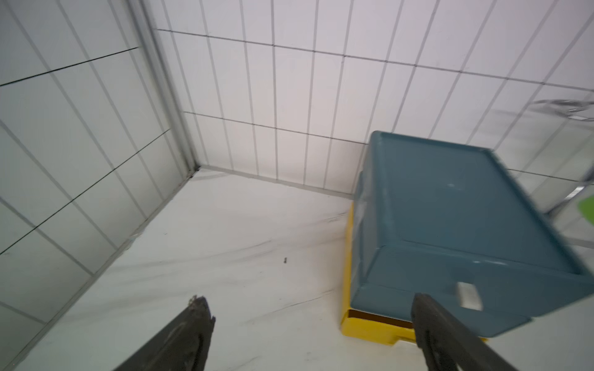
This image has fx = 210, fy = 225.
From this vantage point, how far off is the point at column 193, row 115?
about 52.3 cm

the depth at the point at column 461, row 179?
about 25.3 cm

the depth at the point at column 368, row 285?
about 23.2 cm

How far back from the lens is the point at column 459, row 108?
about 40.4 cm

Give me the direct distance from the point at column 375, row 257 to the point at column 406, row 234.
about 3.5 cm

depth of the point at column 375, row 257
about 19.6 cm

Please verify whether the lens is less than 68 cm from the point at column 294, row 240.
yes

